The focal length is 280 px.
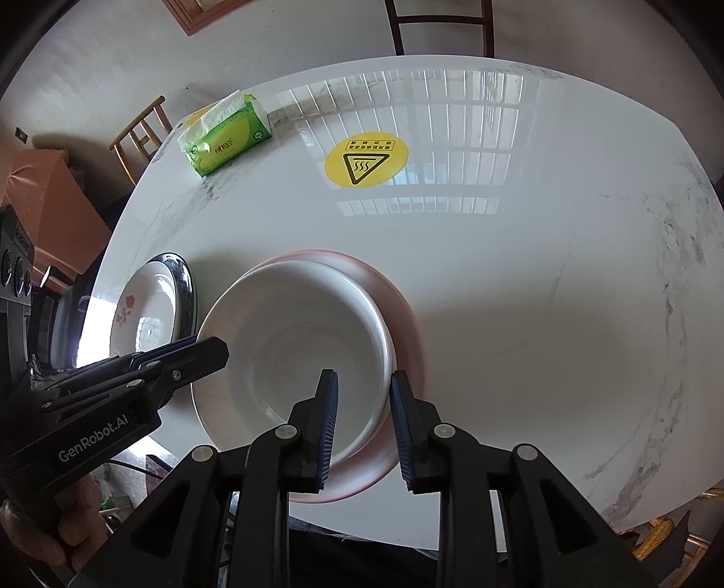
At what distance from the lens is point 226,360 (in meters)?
0.143

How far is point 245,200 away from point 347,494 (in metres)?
0.337

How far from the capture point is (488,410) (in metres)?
0.187

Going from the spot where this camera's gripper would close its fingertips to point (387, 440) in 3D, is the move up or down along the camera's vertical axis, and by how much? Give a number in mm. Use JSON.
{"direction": "down", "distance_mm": 28}

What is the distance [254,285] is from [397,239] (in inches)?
5.58

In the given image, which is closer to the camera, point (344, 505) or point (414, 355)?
point (414, 355)

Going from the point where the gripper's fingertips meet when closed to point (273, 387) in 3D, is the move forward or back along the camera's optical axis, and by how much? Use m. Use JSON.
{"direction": "forward", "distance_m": 0.035}

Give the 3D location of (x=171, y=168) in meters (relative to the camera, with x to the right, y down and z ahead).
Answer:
(-0.395, -0.289, 0.429)

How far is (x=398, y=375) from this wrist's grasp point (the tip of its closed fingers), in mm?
25

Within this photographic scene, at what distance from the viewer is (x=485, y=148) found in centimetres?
25.5

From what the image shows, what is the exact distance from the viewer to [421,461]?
2.76 inches

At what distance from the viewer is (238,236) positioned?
30.0 centimetres

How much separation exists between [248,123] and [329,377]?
38.4 cm

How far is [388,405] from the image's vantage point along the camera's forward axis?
114mm

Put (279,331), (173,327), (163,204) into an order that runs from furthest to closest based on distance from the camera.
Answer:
(163,204) > (173,327) > (279,331)

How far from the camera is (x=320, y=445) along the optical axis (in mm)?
75

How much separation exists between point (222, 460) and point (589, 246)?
1.022 ft

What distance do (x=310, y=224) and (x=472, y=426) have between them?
24.2 cm

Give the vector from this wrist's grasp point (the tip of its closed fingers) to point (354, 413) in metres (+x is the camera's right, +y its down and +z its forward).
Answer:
(-0.005, 0.023, 0.018)

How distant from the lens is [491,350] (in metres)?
0.199

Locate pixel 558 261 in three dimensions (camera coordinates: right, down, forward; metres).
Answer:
(0.179, -0.042, 0.202)

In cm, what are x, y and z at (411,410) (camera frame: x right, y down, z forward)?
(1.7, 3.5, 8.9)

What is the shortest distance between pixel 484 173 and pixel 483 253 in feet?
0.326

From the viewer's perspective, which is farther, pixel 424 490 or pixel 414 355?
pixel 414 355

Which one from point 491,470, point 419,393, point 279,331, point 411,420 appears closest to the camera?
point 491,470

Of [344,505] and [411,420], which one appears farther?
[344,505]

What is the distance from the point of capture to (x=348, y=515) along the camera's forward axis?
186 millimetres
